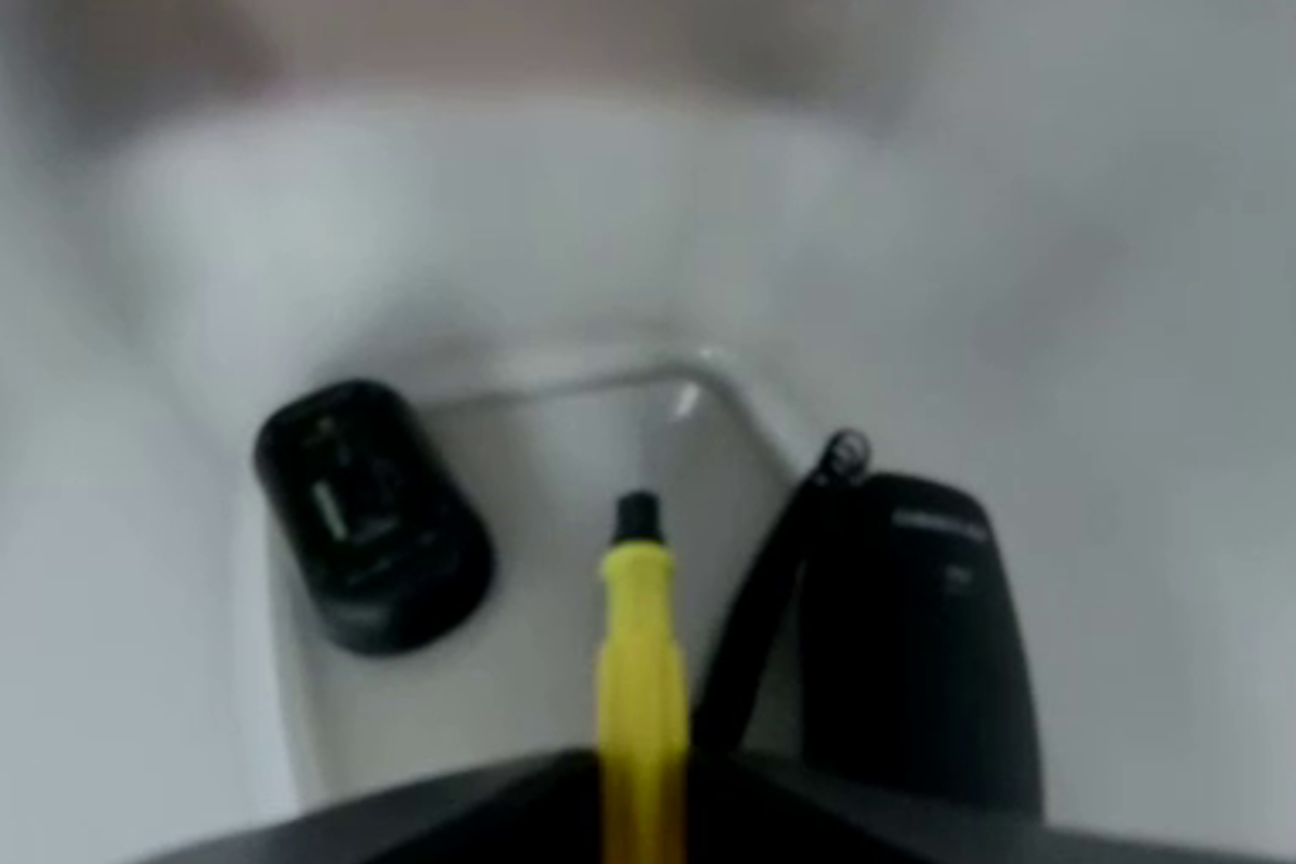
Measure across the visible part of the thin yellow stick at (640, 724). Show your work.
Physical size ~ 2.0 cm
Endpoints: (596, 724), (688, 724)
Apparent size = 688 - 596 = 92 px
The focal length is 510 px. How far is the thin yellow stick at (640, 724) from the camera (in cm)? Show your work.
Distance = focal length * physical size / apparent size = 510 * 2.0 / 92 = 11.1 cm
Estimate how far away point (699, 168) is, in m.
0.179
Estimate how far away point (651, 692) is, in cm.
10.9
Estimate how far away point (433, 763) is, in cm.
13.3
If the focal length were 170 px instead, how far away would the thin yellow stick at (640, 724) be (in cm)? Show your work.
Distance = focal length * physical size / apparent size = 170 * 2.0 / 92 = 3.7 cm
